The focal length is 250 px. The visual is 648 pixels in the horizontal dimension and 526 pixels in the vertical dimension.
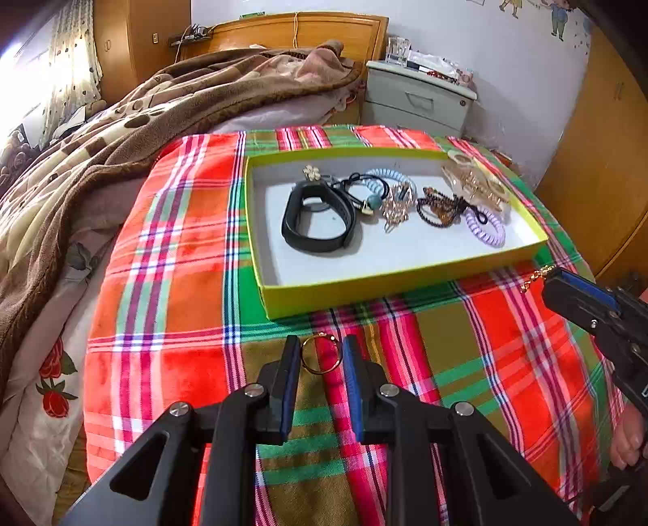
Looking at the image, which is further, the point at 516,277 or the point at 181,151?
the point at 181,151

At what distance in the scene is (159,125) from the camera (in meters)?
0.32

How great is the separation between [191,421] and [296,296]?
8.3 centimetres

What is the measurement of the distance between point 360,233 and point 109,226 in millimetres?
385

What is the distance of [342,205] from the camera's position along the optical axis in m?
0.19

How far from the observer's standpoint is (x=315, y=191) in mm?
202

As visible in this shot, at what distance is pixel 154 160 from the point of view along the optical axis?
12.32 inches

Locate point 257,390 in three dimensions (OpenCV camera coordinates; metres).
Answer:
(-0.022, 0.039, 0.078)

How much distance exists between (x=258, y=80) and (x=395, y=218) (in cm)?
55.3

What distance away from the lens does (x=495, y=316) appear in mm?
157

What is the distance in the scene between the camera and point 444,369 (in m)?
0.14

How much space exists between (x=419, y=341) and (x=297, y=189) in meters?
0.15

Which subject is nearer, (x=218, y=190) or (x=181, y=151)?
(x=218, y=190)

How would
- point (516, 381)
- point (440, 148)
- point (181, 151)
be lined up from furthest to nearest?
point (440, 148) > point (181, 151) > point (516, 381)

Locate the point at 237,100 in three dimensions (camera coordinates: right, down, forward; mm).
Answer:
(-180, -383, 416)

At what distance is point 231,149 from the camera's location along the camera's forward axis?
0.845 ft

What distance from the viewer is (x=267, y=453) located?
103mm

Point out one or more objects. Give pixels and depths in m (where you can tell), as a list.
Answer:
- wooden wardrobe (608, 162)
- yellow-green tray (389, 289): 0.153 m
- black band (318, 219)
- gold ring (321, 355)
- brown blanket (122, 134)
